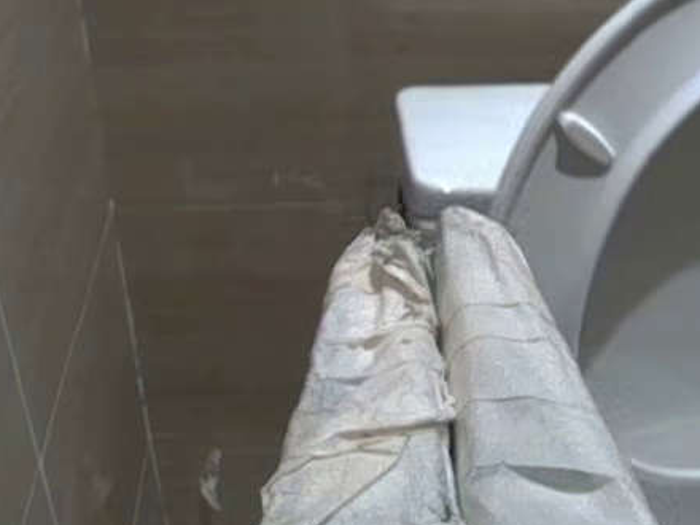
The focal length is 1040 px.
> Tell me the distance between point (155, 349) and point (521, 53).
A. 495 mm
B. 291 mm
A
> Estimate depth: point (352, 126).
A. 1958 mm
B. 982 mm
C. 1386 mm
B
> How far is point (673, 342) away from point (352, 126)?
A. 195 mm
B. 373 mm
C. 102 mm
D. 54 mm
B
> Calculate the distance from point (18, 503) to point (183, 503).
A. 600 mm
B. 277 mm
A
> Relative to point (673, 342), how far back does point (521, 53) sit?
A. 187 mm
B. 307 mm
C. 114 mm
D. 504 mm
A
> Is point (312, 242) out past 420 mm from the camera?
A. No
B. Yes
B
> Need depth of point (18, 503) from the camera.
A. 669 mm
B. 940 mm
A
